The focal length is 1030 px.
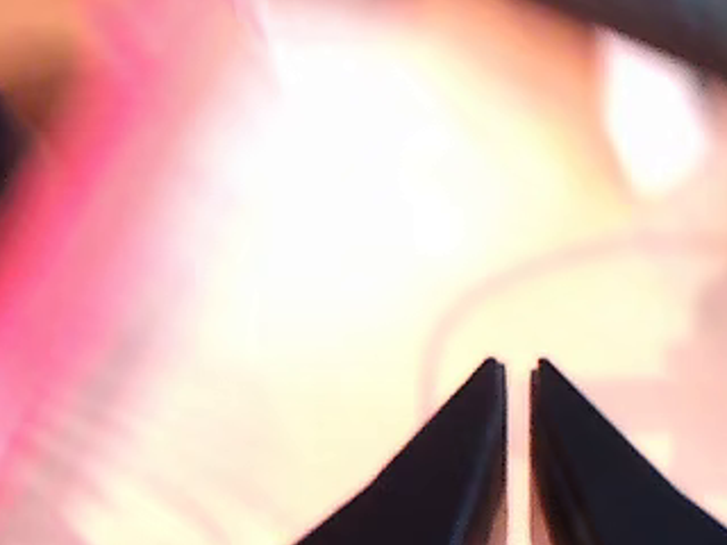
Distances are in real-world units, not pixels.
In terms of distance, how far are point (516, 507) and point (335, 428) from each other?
59 millimetres

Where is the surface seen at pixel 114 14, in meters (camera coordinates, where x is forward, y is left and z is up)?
(0.345, 0.081, 0.085)

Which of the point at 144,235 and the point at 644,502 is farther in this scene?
the point at 144,235

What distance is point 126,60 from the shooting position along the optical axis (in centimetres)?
28.6

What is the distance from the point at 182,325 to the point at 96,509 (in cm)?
5.6

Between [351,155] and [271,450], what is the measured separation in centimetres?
9.5

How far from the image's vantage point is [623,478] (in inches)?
3.85

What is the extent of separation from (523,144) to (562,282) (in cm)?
4.8

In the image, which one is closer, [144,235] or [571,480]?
[571,480]

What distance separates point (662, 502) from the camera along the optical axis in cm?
9.3

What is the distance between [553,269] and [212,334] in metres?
0.107

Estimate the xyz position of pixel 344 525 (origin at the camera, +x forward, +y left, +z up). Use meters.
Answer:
(0.093, 0.001, -0.022)

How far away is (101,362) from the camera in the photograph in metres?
0.328

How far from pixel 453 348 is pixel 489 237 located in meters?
0.037

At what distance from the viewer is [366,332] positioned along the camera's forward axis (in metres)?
0.326

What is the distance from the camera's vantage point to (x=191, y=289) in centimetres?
33.0

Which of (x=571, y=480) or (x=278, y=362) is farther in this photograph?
(x=278, y=362)

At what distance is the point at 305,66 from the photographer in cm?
34.4

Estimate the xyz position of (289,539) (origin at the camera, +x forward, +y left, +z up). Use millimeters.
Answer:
(314, 20, -77)

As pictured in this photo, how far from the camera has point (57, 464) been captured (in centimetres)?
32.2

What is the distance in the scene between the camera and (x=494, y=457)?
0.108m
